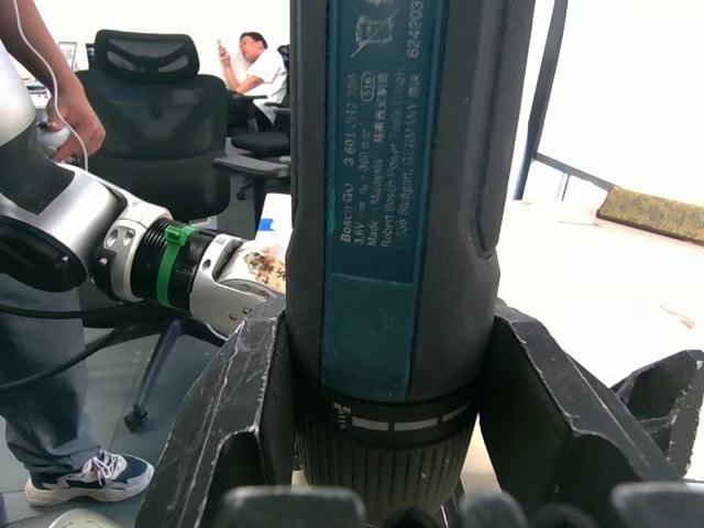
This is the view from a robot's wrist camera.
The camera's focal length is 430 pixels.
**How far is pixel (168, 283) from where the picture was taken? Round it.**
27cm.

**Camera-to-pixel (294, 266) range? Round it.**
7cm.

**What's the distance from my viewpoint to pixel (21, 186)? Round it.**
24cm.

**Estimate the distance between the camera and pixel (343, 176). Round it.**
6cm.

**Give the 3D distance separating pixel (294, 266) and pixel (605, 321). Round it.**
40cm.

**Which of these is closer to the viewer: pixel (460, 358) or pixel (123, 422)?**
Pixel (460, 358).

**Pixel (605, 321) closer than 50cm to the lens? (yes/no)**
Yes.

